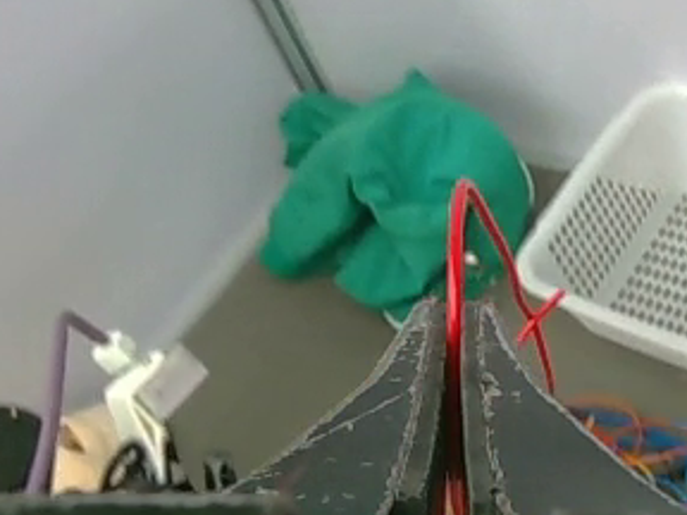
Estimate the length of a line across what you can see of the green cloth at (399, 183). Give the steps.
Actual size ≈ 22.8 cm
Edge pixels: (358, 302), (434, 83)
Size in the image = sqrt((434 - 358)^2 + (302 - 83)^2) = 232 px
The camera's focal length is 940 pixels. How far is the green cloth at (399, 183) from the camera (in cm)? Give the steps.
Depth = focal length * actual size / size in the image = 940 * 22.8 / 232 = 92.4 cm
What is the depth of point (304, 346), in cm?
92.9
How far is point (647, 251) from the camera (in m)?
0.884
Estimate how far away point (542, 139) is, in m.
1.044
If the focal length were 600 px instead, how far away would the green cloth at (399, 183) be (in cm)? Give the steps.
Depth = focal length * actual size / size in the image = 600 * 22.8 / 232 = 59.0 cm
